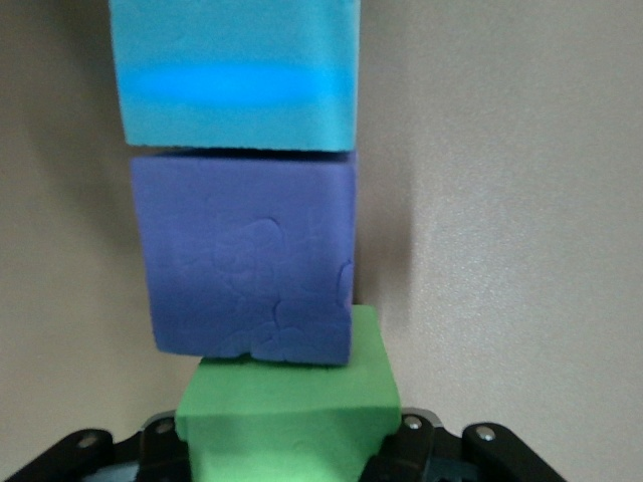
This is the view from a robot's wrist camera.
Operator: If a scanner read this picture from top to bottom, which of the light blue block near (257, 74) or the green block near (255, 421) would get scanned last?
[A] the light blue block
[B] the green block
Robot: [B]
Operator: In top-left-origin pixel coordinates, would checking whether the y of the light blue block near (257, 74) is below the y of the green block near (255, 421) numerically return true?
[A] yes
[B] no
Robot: [A]
